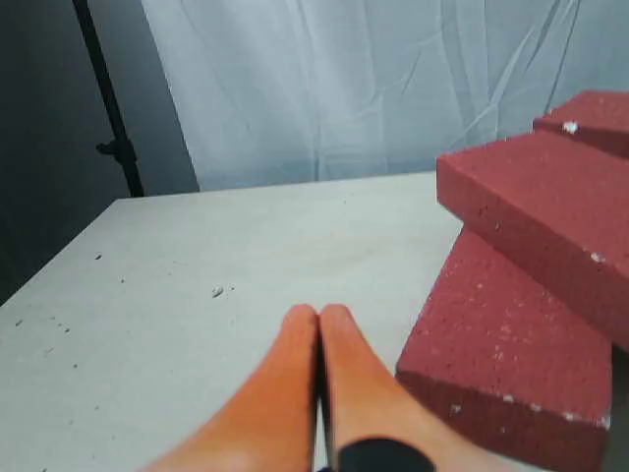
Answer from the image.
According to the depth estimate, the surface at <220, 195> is 0.722 m from the camera.
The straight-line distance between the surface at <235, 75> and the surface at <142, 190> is 0.262 m.
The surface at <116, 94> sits 0.759 m from the camera.
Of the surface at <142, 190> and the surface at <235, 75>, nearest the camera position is the surface at <235, 75>.
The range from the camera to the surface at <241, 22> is 0.670 m.
